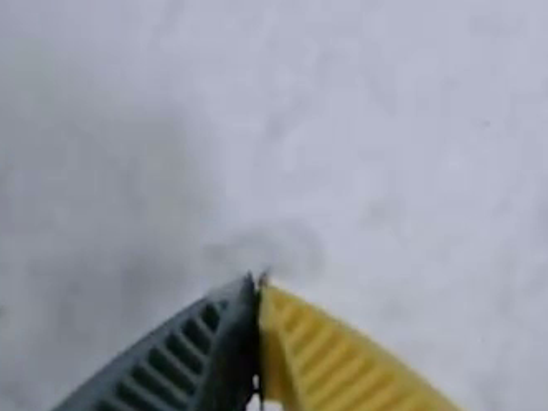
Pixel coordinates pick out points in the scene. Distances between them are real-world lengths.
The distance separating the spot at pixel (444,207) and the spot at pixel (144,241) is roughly 6 cm.
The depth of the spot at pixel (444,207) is 15 cm.
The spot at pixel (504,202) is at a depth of 15 cm.
